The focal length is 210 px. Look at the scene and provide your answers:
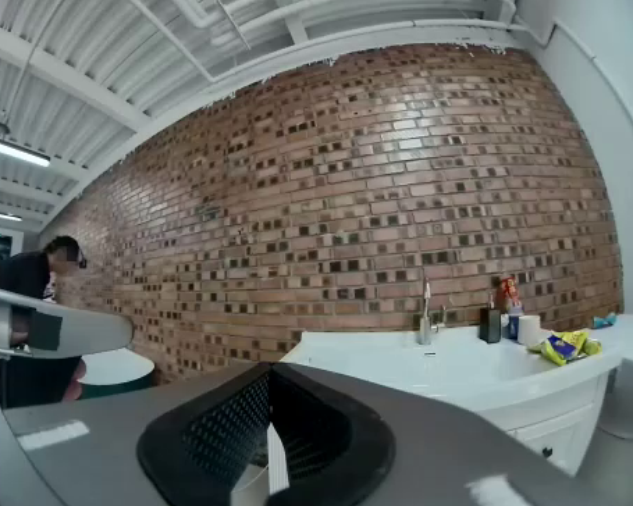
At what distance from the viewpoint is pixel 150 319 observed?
1.125 meters

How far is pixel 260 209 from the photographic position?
106.2cm

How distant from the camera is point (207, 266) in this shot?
1080mm

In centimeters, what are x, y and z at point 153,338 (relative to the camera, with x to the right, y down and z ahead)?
(-109.9, 60.0, 109.8)

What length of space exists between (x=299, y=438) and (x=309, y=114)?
1346 mm

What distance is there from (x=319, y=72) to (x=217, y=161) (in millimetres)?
888

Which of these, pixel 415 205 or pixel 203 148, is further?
pixel 203 148

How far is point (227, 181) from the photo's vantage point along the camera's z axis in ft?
3.755

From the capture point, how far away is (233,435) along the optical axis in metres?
0.065

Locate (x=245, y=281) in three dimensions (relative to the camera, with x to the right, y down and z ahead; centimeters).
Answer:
(-35.9, 14.7, 101.8)

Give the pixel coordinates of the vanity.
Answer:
[463, 374]

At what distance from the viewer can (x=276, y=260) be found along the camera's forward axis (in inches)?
39.38

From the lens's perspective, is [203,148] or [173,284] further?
[203,148]

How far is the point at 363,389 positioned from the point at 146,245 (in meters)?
1.721

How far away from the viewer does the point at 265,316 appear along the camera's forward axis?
3.178 feet

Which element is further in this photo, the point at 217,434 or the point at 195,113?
the point at 195,113

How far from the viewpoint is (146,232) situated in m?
1.256

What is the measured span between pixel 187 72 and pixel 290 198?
1.719 m
